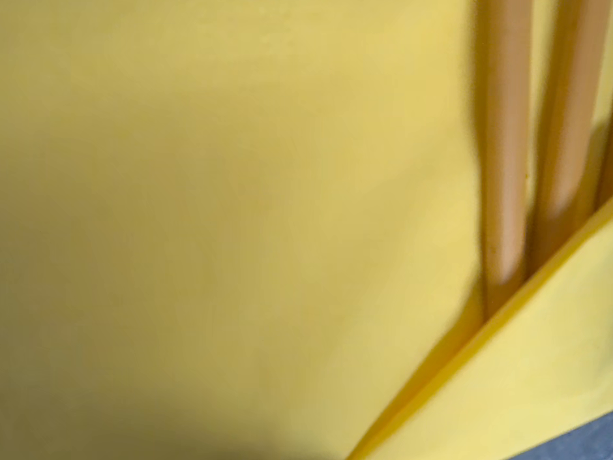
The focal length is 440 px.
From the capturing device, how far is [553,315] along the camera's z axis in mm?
96

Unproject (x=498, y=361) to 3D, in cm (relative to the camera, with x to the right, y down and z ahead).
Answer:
(4.3, 2.7, 9.4)

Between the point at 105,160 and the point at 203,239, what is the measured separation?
0.055 ft

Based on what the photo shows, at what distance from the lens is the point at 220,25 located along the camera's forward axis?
64 mm

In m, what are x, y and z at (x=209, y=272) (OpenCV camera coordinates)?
(-0.015, 0.007, 0.071)

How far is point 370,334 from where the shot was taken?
8.5 cm

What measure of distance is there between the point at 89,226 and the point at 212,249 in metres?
0.017

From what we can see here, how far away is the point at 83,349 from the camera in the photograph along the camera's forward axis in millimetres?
66

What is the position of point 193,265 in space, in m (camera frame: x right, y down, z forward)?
(-0.017, 0.005, 0.070)

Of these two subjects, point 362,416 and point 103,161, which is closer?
point 103,161

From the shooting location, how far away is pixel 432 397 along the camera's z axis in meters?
0.090

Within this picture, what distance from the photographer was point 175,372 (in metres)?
0.072

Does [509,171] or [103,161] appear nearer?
[103,161]

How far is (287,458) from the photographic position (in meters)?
0.083

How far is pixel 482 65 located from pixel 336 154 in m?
0.032

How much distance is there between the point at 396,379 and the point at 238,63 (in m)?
0.063

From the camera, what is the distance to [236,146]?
0.223ft

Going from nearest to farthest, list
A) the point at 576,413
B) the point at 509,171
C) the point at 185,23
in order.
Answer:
the point at 185,23, the point at 509,171, the point at 576,413

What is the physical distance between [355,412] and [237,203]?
4.7cm

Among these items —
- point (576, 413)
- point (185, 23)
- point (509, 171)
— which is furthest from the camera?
point (576, 413)

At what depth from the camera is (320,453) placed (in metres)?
0.086

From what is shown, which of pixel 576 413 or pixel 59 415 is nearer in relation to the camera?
pixel 59 415
